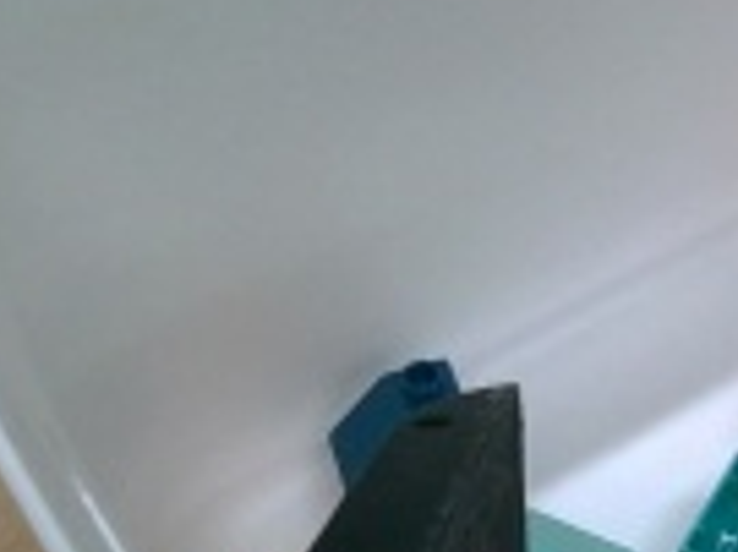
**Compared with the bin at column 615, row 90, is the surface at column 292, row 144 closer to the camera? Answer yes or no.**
Yes.

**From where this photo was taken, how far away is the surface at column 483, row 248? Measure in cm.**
29.5 cm.

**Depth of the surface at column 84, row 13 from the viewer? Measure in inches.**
8.2 in.

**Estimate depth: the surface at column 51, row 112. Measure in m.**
0.214 m.

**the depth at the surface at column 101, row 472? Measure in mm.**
247 mm.

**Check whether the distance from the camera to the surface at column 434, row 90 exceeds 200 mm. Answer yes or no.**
Yes.

